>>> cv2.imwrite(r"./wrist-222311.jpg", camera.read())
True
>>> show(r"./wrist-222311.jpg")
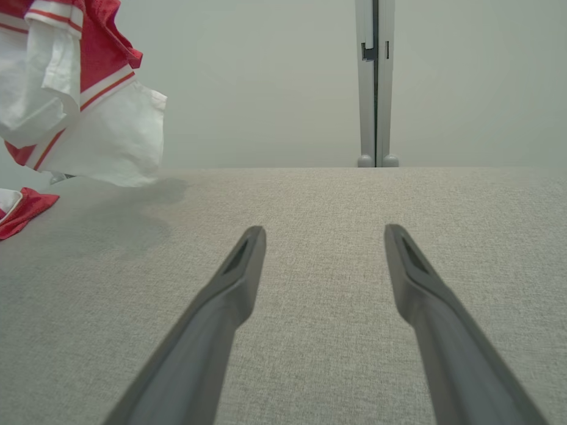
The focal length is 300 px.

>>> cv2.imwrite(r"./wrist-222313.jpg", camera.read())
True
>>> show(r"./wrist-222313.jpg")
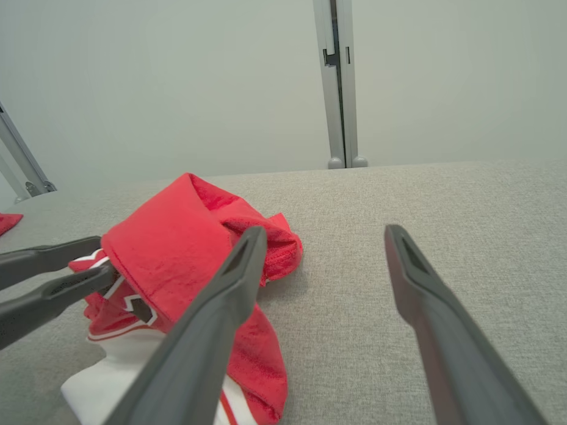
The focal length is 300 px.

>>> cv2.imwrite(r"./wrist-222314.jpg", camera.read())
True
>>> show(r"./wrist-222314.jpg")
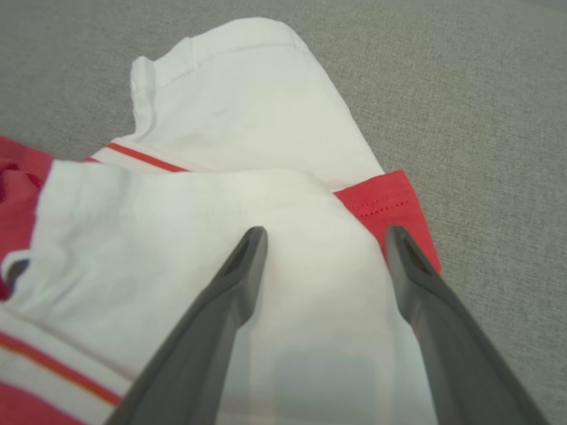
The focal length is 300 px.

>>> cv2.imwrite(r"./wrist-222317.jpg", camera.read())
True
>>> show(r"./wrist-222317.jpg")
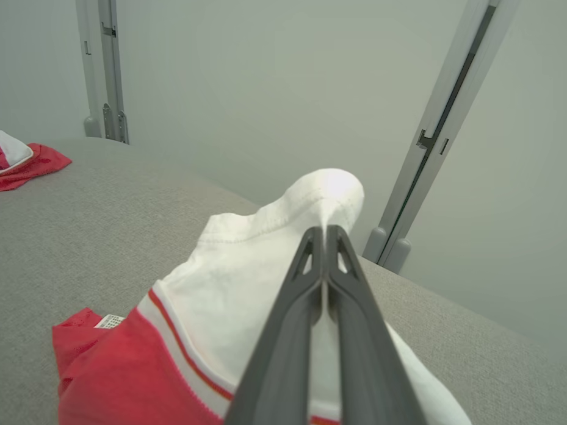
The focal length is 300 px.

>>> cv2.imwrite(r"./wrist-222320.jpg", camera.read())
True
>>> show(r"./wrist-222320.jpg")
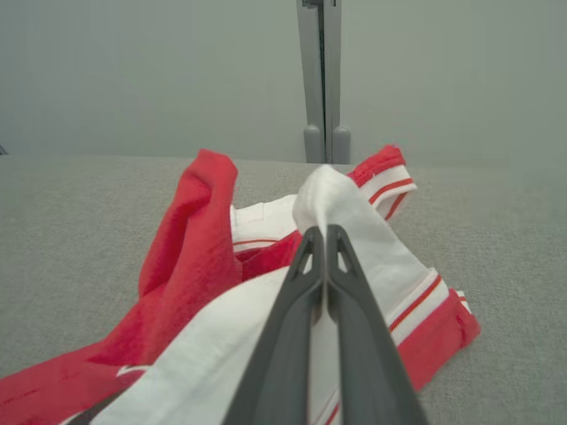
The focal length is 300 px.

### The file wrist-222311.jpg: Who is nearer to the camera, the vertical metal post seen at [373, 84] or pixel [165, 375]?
Looks like pixel [165, 375].

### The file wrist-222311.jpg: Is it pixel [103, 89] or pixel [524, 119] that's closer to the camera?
Going with pixel [103, 89].

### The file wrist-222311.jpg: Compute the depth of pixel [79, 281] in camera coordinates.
About 0.314 m.

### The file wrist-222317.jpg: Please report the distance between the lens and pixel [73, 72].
The depth is 0.886 m.

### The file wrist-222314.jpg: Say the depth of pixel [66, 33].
About 0.220 m from the camera.

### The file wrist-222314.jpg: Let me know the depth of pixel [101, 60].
The camera is 0.205 m from pixel [101, 60].

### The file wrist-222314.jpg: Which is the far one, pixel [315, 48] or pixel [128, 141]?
It's pixel [315, 48].

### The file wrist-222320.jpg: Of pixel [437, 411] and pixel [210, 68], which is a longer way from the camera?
I'd go with pixel [210, 68].

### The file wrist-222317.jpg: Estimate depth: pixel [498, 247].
About 0.608 m.

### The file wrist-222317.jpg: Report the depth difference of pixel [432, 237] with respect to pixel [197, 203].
0.216 m farther.

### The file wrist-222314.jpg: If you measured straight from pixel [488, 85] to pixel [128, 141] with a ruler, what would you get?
Estimated: 0.216 m.

